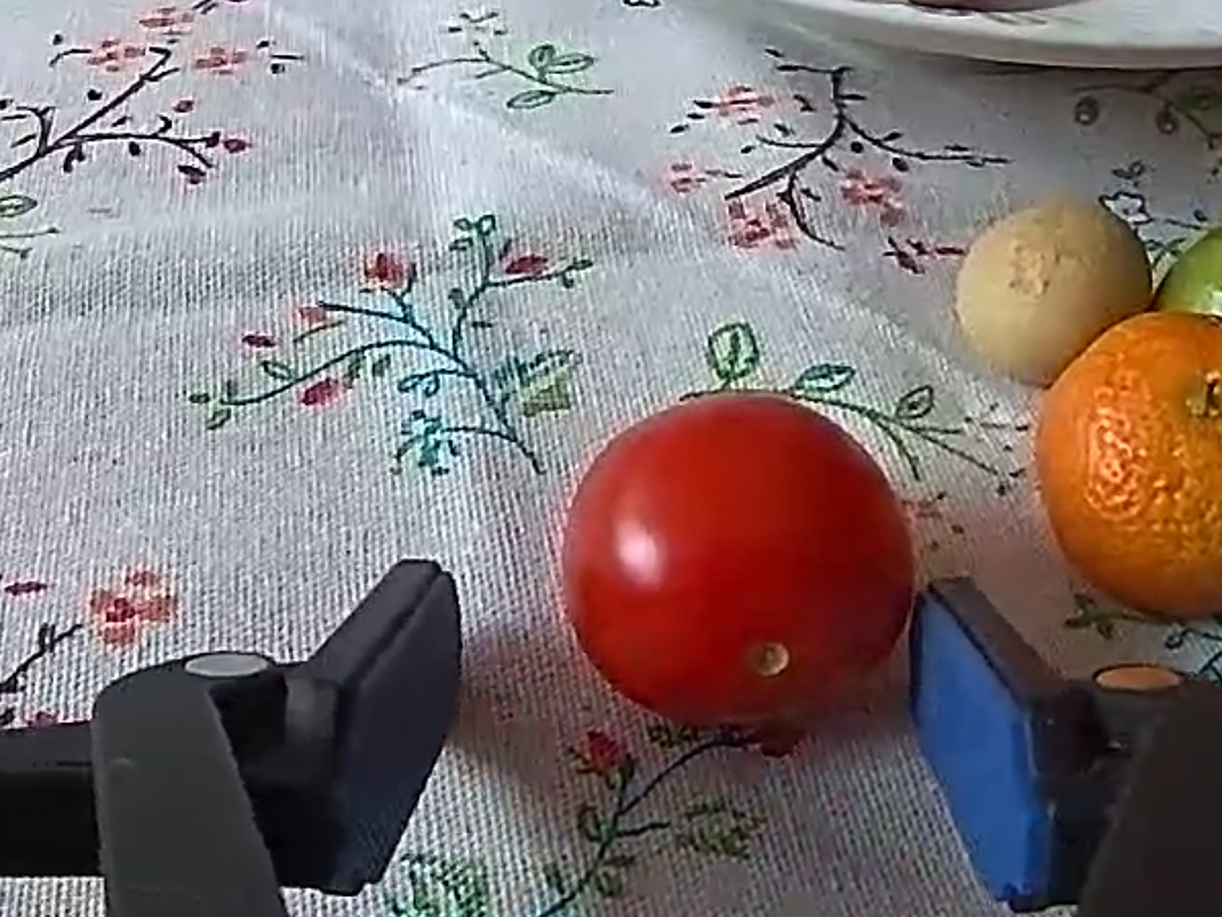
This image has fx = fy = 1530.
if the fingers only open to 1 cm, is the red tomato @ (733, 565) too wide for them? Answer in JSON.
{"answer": true}
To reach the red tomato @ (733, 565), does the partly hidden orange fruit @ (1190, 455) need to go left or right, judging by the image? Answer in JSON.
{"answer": "left"}
